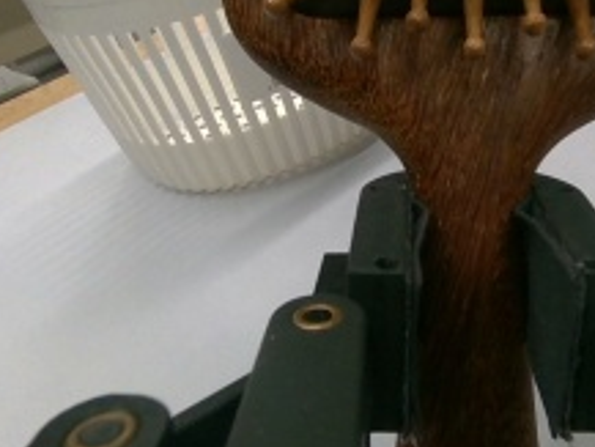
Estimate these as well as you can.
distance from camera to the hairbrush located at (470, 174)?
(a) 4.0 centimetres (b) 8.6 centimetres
b
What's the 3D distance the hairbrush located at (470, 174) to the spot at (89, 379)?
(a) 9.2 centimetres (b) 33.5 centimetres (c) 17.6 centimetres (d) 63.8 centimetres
c
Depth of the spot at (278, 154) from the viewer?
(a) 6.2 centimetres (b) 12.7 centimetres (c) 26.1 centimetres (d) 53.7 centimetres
c
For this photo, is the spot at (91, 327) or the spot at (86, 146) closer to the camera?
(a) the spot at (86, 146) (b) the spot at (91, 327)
b
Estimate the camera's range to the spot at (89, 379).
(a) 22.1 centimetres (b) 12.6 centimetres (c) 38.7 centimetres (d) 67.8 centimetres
a
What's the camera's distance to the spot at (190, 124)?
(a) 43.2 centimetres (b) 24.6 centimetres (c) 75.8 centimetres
b
